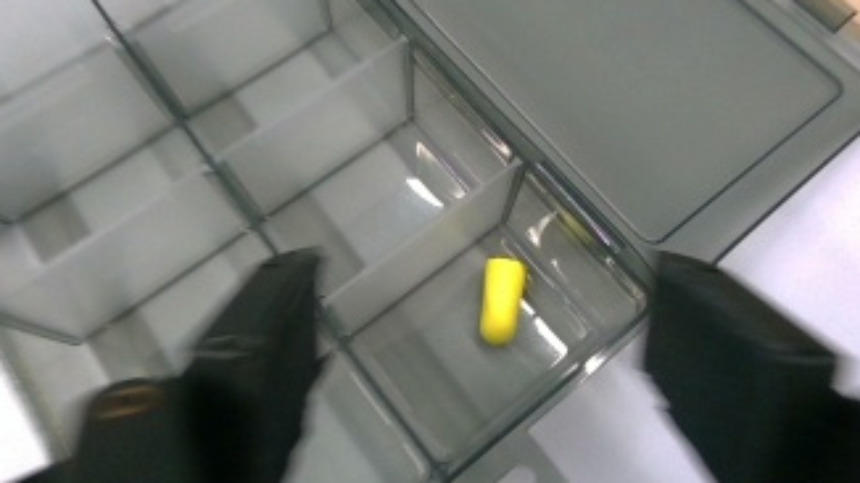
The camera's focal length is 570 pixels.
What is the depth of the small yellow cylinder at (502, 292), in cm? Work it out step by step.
True span ~ 2.4 cm
Edge pixels: (498, 345), (505, 261)
Span in pixels = sqrt((505 - 498)**2 + (345 - 261)**2) = 84 px
Distance = focal length * true span / span in pixels = 570 * 2.4 / 84 = 16.3 cm
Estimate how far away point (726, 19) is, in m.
0.20
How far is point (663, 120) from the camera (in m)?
0.19
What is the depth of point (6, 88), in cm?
19.3
